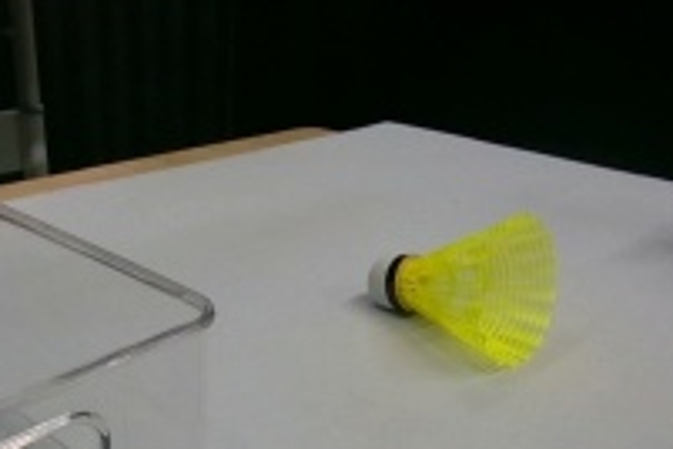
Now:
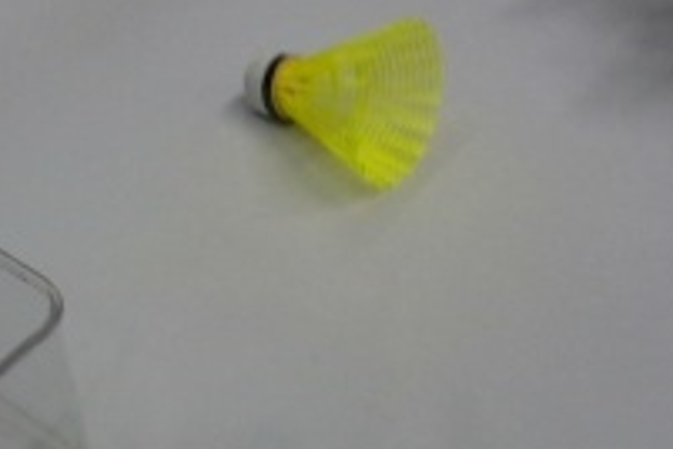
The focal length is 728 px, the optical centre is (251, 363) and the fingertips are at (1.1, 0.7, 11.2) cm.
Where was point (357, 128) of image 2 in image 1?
[475, 319]
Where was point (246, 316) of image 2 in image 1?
out of view
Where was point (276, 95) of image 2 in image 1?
[399, 287]
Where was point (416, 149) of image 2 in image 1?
[532, 340]
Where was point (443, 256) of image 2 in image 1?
[566, 426]
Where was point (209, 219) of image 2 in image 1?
[330, 377]
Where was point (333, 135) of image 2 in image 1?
[452, 322]
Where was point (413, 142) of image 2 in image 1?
[529, 334]
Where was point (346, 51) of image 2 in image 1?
[464, 251]
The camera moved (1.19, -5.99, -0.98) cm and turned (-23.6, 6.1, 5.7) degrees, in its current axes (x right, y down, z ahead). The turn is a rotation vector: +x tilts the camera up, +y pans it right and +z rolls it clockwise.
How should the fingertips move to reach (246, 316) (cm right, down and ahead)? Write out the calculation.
Match in image 1: out of view, so can't triangulate
Depth by eye ≈ 25.5 cm
Right of the camera = (x − centre x) × depth / focal length = (246 − 251) × 25.5 / 728 = -0.2 cm
Down from the camera = (y − centre y) × depth / focal length = (316 − 363) × 25.5 / 728 = -1.6 cm
Offset = (right, down, depth) − fingertips = (-0.2, -1.6, 25.5) − (1.1, 0.7, 11.2) = (-1.3, -2.3, 14.3) cm
Would closing now pinch that exact spot? no
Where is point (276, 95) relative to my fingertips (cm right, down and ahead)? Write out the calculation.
Match in image 1: (399, 287)
Lens distortion: small
Corrected for the turn = (399, 287) rotated by (23.6, -6.1, -5.7) degrees = (309, -59)
Shift in y = -59 − 95 = -154 px
Pixels from centre = -59 − 363 = -422 px
Depth = (focal length × move down − pixels from centre × move ahead) / shift = (728 × (-5.99) − (-422) × (-0.98)) / (-154) = (-4360.72 − 413.56) / (-154) = -4774.28 / (-154) = 31.0 cm
Right of the camera = (x − centre x) × depth / focal length = (276 − 251) × 31.0 / 728 = 1.1 cm
Down from the camera = (y − centre y) × depth / focal length = (95 − 363) × 31.0 / 728 = -11.4 cm
Offset = (right, down, depth) − fingertips = (1.1, -11.4, 31.0) − (1.1, 0.7, 11.2) = (0.0, -12.1, 19.8) cm
Would closing now pinch that exact spot? no
